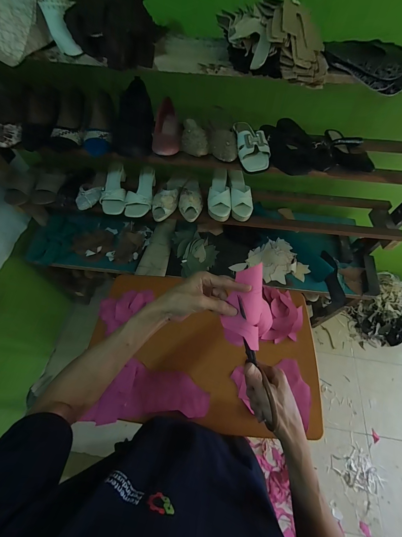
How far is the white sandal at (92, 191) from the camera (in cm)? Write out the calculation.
Opposite edges: (98, 172), (83, 210)
Physical span across the view ≈ 15.8 cm
Span in pixels = √((98 - 83)² + (210 - 172)²) = 41 px
Focal length ≈ 230 px
Depth = focal length × physical span / span in pixels = 230 × 15.8 / 41 = 88.6 cm
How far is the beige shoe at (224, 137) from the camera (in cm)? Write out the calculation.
Opposite edges: (218, 106), (224, 162)
Physical span across the view ≈ 16.6 cm
Span in pixels = √((224 - 218)² + (162 - 106)²) = 56 px
Depth = focal length × physical span / span in pixels = 230 × 16.6 / 56 = 68.2 cm
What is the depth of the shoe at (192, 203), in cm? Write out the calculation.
Opposite edges: (196, 180), (188, 222)
Physical span across the view ≈ 16.3 cm
Span in pixels = √((196 - 188)² + (222 - 180)²) = 43 px
Depth = focal length × physical span / span in pixels = 230 × 16.3 / 43 = 87.2 cm
